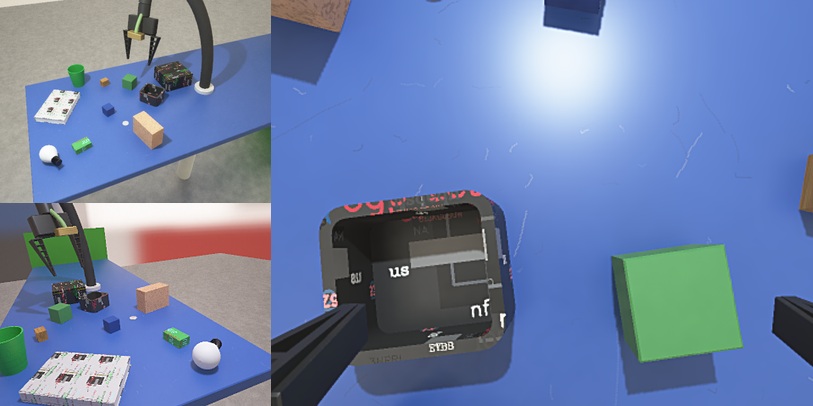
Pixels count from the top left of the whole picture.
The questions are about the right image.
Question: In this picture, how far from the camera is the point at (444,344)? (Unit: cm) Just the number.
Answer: 22.4

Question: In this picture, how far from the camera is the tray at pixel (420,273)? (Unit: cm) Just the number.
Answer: 27.5

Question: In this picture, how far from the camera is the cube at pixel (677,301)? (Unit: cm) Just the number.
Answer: 21.9

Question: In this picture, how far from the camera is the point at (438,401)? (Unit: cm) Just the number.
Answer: 27.1

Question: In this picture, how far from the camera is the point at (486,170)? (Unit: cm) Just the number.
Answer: 28.3

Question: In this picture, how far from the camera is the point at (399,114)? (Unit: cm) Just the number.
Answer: 28.9

